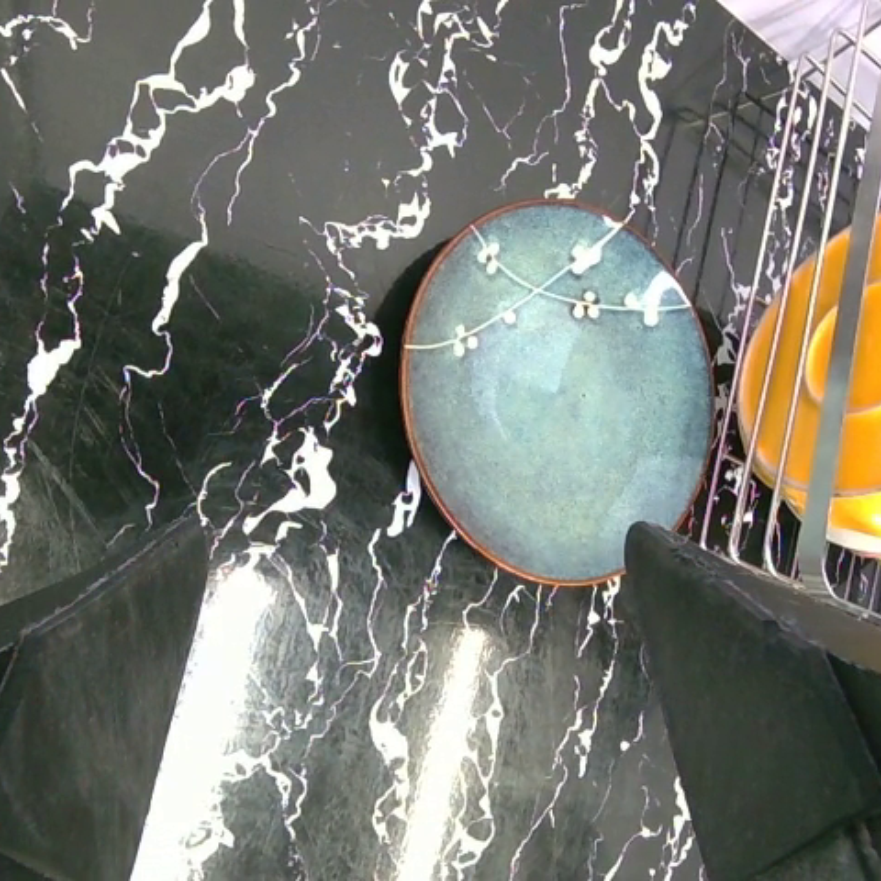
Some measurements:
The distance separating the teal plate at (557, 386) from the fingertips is 28 cm.
